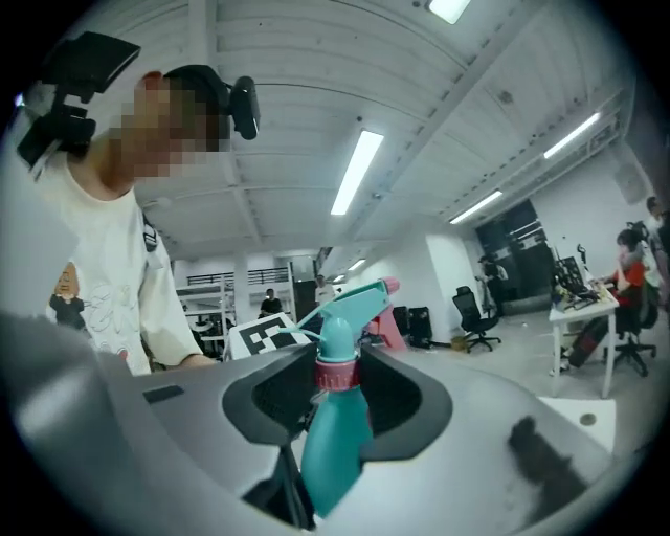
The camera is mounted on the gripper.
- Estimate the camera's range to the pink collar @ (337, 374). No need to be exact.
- 0.1 m
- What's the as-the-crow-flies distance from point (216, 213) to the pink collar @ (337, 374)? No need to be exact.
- 3.2 m
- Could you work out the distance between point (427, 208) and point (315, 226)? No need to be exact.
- 2.4 m
